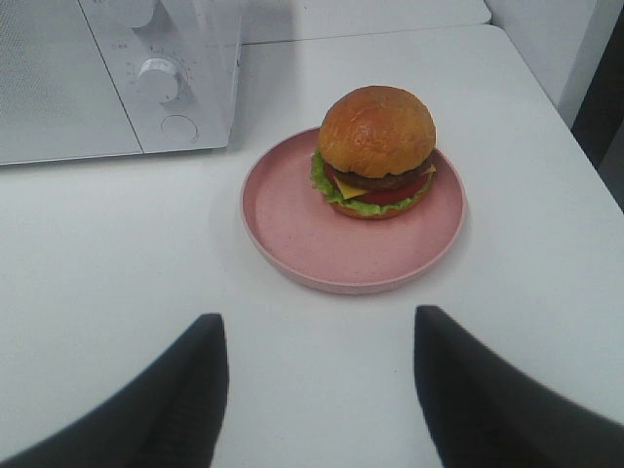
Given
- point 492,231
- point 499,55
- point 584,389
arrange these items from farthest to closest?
point 499,55, point 492,231, point 584,389

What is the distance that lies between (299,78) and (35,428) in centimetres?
47.8

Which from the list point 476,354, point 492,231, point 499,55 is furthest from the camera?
point 499,55

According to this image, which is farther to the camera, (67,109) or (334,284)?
(67,109)

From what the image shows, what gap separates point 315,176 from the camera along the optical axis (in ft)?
1.515

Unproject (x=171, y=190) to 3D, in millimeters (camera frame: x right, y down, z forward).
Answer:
(-149, -28, 515)

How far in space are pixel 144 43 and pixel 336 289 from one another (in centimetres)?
27.3

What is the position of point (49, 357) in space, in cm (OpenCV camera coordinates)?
(-21.1, 11.3, 39.5)

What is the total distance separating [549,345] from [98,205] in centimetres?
43.7

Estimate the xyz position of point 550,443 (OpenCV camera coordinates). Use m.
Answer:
(0.031, 0.030, 0.064)

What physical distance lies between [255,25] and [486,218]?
47.5cm

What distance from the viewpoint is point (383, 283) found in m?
0.392

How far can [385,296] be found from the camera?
41.4 centimetres

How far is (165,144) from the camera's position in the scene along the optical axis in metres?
0.521

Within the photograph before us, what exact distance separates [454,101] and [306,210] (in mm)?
249

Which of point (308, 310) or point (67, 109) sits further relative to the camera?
point (67, 109)

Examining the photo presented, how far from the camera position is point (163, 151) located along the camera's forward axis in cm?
52.8

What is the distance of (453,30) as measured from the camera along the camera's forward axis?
27.63 inches

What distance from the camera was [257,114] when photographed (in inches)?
23.41

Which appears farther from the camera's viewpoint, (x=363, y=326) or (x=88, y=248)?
(x=88, y=248)

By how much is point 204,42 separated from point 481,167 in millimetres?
301

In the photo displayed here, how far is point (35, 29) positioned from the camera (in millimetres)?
420

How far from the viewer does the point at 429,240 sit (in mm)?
436
